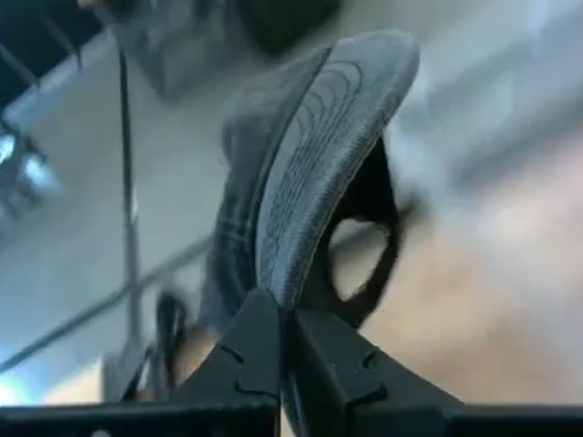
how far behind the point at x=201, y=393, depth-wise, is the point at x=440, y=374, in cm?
28.2
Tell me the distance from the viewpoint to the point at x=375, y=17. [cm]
219.1
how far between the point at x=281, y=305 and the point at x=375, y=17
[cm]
234.2
